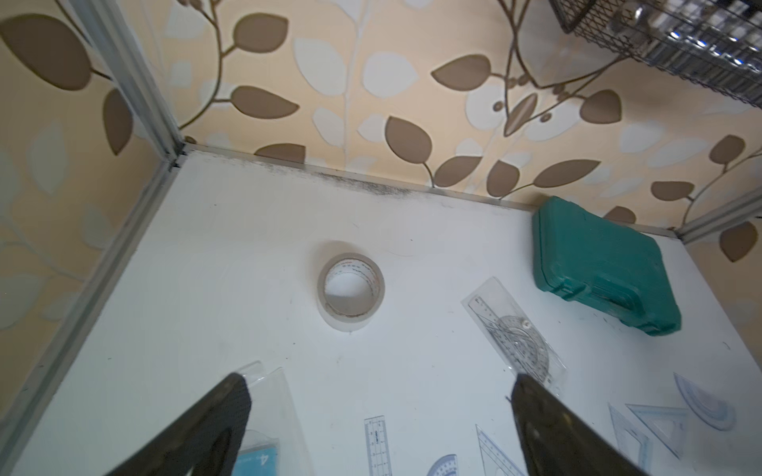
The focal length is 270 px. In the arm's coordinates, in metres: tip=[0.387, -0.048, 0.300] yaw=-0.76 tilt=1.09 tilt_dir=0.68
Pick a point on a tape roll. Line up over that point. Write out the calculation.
Tape roll: at (350, 304)
Going straight down, the gripper lands at: (323, 420)
Offset right in the image ≈ 0.024 m
Offset up in the image ≈ 0.139 m
Image right, in the arm's axes = (cos(yaw), sin(yaw)) = (cos(-0.76), sin(-0.76)) = (0.725, -0.689)
Image up, in the arm's axes = (-sin(yaw), cos(yaw)) = (0.689, 0.725)
Move = offset right · image right + offset up · image up = 0.024 · (0.725, -0.689) + 0.139 · (0.689, 0.725) = (0.113, 0.084) m
Target = tip + move = (0.387, -0.048) + (0.113, 0.084) = (0.500, 0.036) m
Distance to move = √(0.113² + 0.084²) = 0.141 m
Lined up to begin with (within 0.02 m)? 0.141 ≥ 0.02, so no
